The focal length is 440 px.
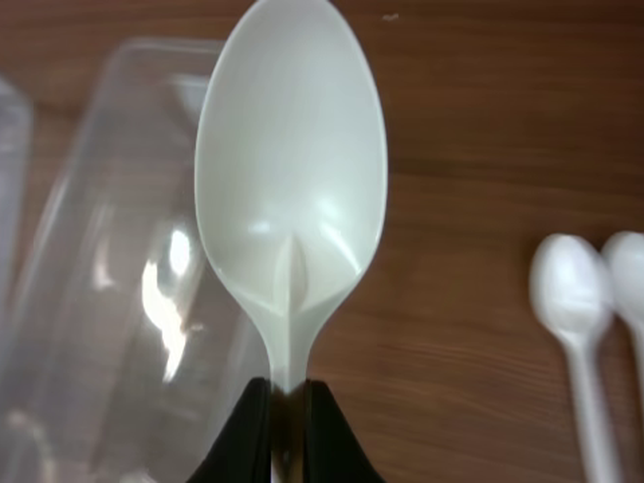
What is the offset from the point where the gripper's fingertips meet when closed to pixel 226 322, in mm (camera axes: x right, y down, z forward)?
(-60, 22, 207)

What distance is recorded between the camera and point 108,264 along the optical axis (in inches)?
12.78

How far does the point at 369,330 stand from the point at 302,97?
207 millimetres

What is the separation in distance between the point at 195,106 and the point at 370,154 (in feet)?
0.911

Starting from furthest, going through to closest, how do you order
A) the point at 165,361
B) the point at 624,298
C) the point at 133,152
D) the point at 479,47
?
1. the point at 133,152
2. the point at 479,47
3. the point at 165,361
4. the point at 624,298

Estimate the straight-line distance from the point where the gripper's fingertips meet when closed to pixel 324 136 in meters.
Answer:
0.063

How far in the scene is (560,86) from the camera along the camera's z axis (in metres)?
0.309

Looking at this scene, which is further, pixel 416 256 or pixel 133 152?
pixel 133 152

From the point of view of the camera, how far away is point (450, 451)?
0.265 meters

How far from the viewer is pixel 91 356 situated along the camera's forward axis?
1.013 feet

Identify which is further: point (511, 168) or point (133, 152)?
point (133, 152)

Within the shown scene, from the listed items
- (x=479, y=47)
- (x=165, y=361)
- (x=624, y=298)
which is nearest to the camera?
(x=624, y=298)

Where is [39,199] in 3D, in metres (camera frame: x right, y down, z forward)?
(-0.239, -0.036, 0.348)

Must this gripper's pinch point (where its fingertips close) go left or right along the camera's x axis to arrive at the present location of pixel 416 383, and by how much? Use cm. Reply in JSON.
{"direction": "right", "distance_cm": 6.6}

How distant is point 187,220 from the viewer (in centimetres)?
32.4

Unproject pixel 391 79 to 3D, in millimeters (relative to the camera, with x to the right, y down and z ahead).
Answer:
(51, -120, 328)

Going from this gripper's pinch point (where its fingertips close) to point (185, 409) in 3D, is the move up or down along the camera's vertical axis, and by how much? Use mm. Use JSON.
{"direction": "down", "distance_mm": 80}

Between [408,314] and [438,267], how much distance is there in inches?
1.43

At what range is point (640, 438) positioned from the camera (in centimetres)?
25.4

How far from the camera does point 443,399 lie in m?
0.272

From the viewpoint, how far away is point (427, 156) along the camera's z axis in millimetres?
310

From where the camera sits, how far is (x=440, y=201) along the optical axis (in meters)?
0.301

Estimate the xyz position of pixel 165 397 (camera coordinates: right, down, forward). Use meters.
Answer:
(-0.109, 0.109, 0.294)

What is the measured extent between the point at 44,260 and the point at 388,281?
27.1 centimetres

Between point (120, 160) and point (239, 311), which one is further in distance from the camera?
point (120, 160)

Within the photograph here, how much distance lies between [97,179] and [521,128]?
32.4 centimetres

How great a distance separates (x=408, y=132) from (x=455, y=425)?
196 mm
